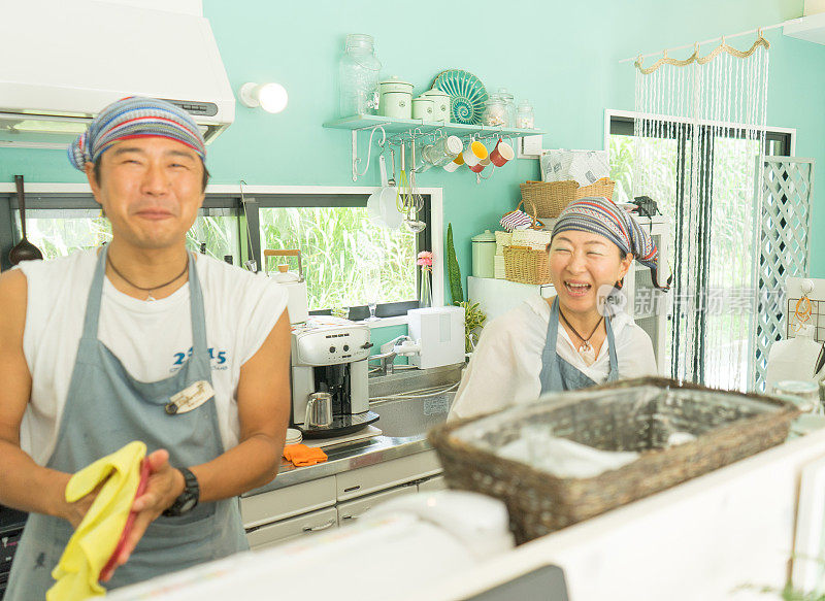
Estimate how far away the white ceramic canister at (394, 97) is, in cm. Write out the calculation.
Endpoints: (396, 80), (396, 118)
Real span ≈ 16.7 cm
Apparent span = 118 - 80 = 38 px
Focal length ≈ 670 px
Depth = focal length · real span / apparent span = 670 · 16.7 / 38 = 294.4 cm
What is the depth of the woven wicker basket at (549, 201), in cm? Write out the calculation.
Endpoints: (521, 198), (578, 198)
Real span ≈ 28.7 cm
Apparent span = 578 - 521 = 57 px
Depth = focal length · real span / apparent span = 670 · 28.7 / 57 = 337.4 cm
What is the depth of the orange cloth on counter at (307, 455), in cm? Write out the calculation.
Endpoints: (282, 456), (326, 454)
Real span ≈ 14.9 cm
Apparent span = √((326 - 282)² + (456 - 454)²) = 44 px
Depth = focal length · real span / apparent span = 670 · 14.9 / 44 = 226.9 cm
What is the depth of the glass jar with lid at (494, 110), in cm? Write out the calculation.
Endpoints: (496, 93), (496, 127)
Real span ≈ 16.0 cm
Apparent span = 127 - 93 = 34 px
Depth = focal length · real span / apparent span = 670 · 16.0 / 34 = 315.3 cm
